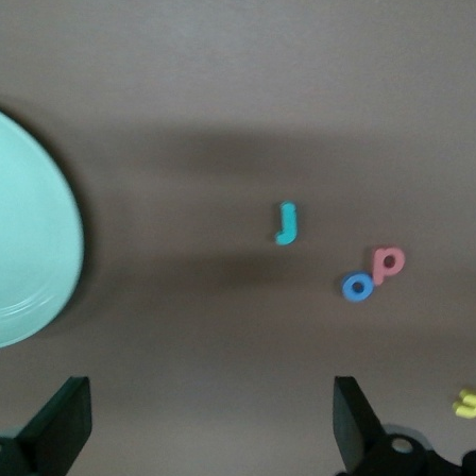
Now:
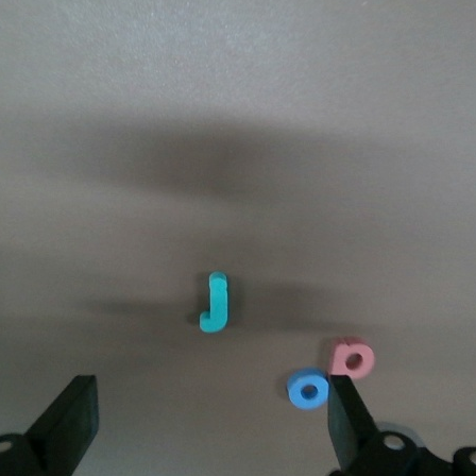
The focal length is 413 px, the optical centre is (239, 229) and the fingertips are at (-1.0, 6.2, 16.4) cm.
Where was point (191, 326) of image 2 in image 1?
[269, 243]
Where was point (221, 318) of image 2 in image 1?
[291, 235]
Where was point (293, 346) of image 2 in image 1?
[344, 253]
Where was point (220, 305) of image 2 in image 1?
[290, 226]
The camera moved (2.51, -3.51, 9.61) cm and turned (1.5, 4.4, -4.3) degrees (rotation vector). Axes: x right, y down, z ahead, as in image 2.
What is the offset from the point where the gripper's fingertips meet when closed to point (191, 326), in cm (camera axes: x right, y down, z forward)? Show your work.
Match in image 1: (269, 243)
Lens distortion: small
Without the rotation = (269, 243) rotated by (-1.5, -4.4, 4.3) degrees = (236, 255)
Parallax in y = 255 - 326 = -71 px
Pixels from centre = 255 - 229 = 26 px
Depth = (focal length * move down - pixels from centre * move ahead) / parallax = (413 * (-3.51) - 26 * 9.61) / (-71) = (-1449.63 - 249.86) / (-71) = -1699.49 / (-71) = 23.9 cm
Right of the camera = (x - centre x) * depth / focal length = (191 - 239) * 23.9 / 413 = -2.8 cm
Down from the camera = (y - centre y) * depth / focal length = (326 - 229) * 23.9 / 413 = 5.6 cm
From the fingertips = (right, down, depth) - fingertips = (-2.8, 5.6, 23.9) - (-1.0, 6.2, 16.4) = (-1.8, -0.6, 7.5) cm
Between the fingers? no
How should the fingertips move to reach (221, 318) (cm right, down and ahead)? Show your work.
Match in image 1: (291, 235)
Lens distortion: small
Without the rotation = (291, 235) rotated by (-1.5, -4.4, 4.3) degrees = (258, 248)
Parallax in y = 248 - 318 = -70 px
Pixels from centre = 248 - 229 = 19 px
Depth = (focal length * move down - pixels from centre * move ahead) / parallax = (413 * (-3.51) - 19 * 9.61) / (-70) = (-1449.63 - 182.59) / (-70) = -1632.22 / (-70) = 23.3 cm
Right of the camera = (x - centre x) * depth / focal length = (221 - 239) * 23.3 / 413 = -1.0 cm
Down from the camera = (y - centre y) * depth / focal length = (318 - 229) * 23.3 / 413 = 5.0 cm
From the fingertips = (right, down, depth) - fingertips = (-1.0, 5.0, 23.3) - (-1.0, 6.2, 16.4) = (0.0, -1.2, 6.9) cm
Between the fingers? no
